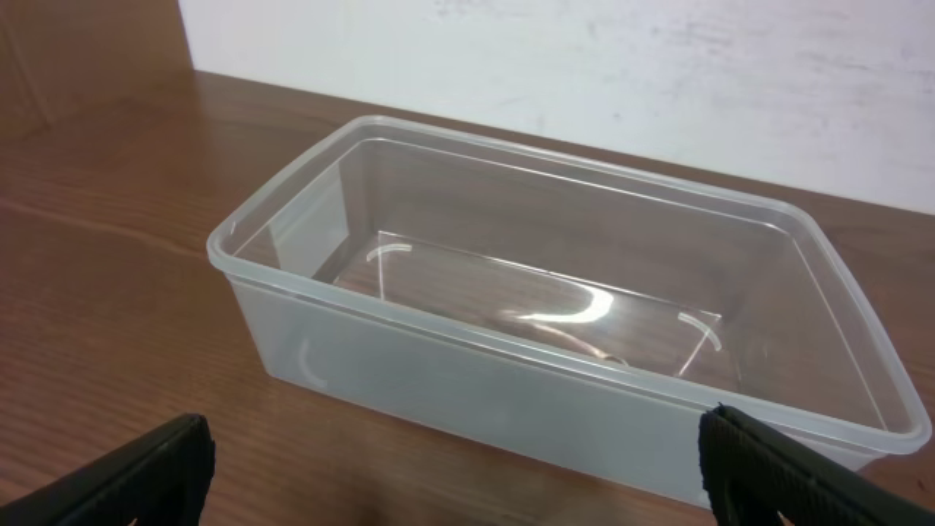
hmm, the container near (x=541, y=298)... left of my hand or right?
=> right
How far away along the pointing direction is the container near (x=541, y=298) from the gripper fingertips? (Unit: metres)
=> 0.244
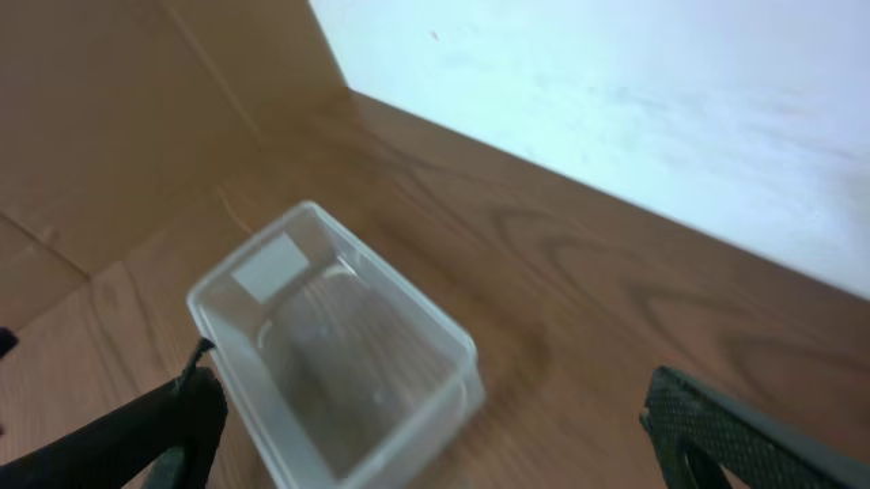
hmm, the container near (x=345, y=359)... left of my hand or right?
=> left
How far away along the pointing direction is the container near (x=345, y=359) from the gripper fingertips? (Unit: metres)
=> 0.334
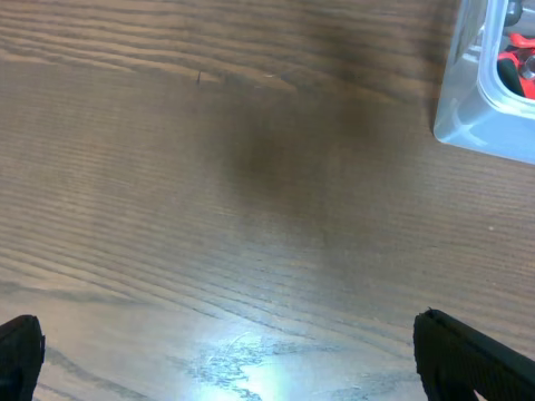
hmm, the container near (x=493, y=121)... left of my hand or right?
=> right
How far away along the pointing direction is the container near (x=493, y=121) from the gripper fingertips? (Unit: metres)
=> 0.110
